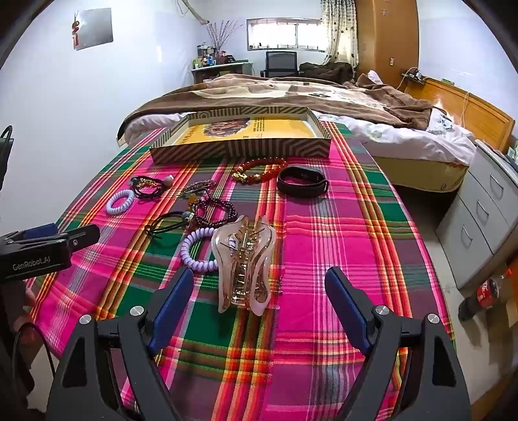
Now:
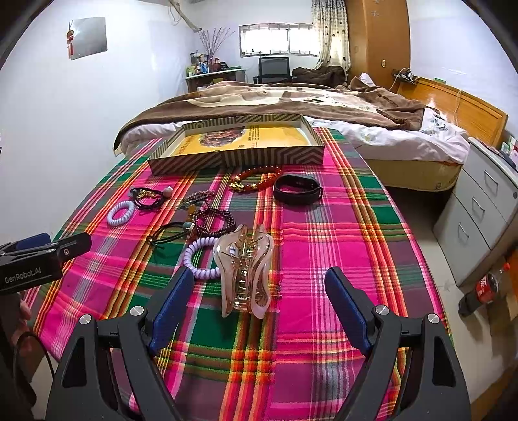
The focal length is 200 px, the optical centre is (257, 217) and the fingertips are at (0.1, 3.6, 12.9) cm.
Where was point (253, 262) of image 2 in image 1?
[253, 255]
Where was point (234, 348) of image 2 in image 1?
[230, 345]
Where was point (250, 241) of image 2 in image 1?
[251, 232]
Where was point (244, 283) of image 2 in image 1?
[244, 277]
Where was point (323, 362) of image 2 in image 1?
[323, 364]
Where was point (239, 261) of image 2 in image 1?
[238, 254]
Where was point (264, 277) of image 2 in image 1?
[265, 271]
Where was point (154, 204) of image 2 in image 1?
[154, 193]
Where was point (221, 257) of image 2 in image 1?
[220, 249]
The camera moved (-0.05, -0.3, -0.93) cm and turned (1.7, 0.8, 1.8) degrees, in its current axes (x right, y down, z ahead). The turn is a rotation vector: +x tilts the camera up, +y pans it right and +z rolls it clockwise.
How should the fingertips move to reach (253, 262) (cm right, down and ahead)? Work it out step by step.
In image 1: (253, 255)
Lens distortion: small
Without the rotation = (253, 255) rotated by (-1.7, -0.8, -1.8) degrees = (251, 261)
Disparity in x = 251 - 253 = -2 px, too small to triangulate
Depth by eye ≈ 14.2 cm
Right of the camera = (x - centre x) · depth / focal length = (253 - 257) · 14.2 / 200 = -0.3 cm
Down from the camera = (y - centre y) · depth / focal length = (262 - 217) · 14.2 / 200 = 3.2 cm
Offset = (right, down, depth) - fingertips = (-0.3, 3.2, 14.2) - (0.1, 3.6, 12.9) = (-0.4, -0.4, 1.3) cm
Between the fingers? maybe
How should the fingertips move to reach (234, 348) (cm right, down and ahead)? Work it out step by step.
In image 1: (230, 345)
Lens distortion: too large to triangulate
Depth by eye ≈ 13.1 cm
Right of the camera ≈ -1.8 cm
Down from the camera ≈ 10.2 cm
Offset = (right, down, depth) - fingertips = (-1.8, 10.2, 13.1) - (0.1, 3.6, 12.9) = (-1.9, 6.6, 0.2) cm
Between the fingers? no
